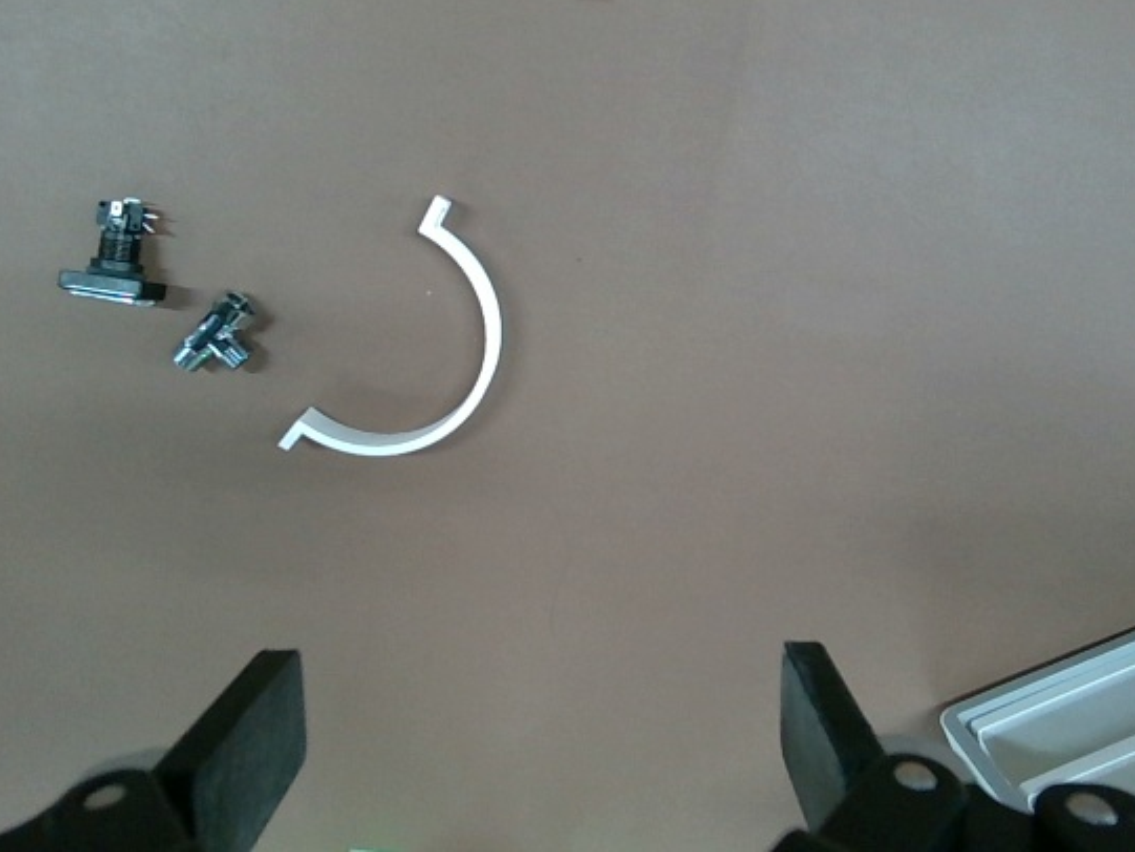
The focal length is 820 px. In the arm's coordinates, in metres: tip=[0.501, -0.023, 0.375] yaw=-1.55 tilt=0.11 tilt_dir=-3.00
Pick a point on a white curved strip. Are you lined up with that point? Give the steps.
White curved strip: pixel (319, 427)
Spot straight below the gripper: (574, 335)
Gap right in the image ≈ -0.170 m
Gap up in the image ≈ -0.055 m
Image right, in the arm's axes = (cos(yaw), sin(yaw)) = (cos(-1.55), sin(-1.55)) = (0.021, -1.000)
Image up, in the arm's axes = (-sin(yaw), cos(yaw)) = (1.000, 0.021)
Move = gap right · image right + gap up · image up = -0.170 · (0.021, -1.000) + (-0.055) · (1.000, 0.021) = (-0.059, 0.169) m
New position = tip + move = (0.501, -0.023) + (-0.059, 0.169) = (0.442, 0.146) m
Distance to move = √((-0.059)² + 0.169²) = 0.179 m
Lined up (within 0.02 m)? 0.179 ≥ 0.02, so no
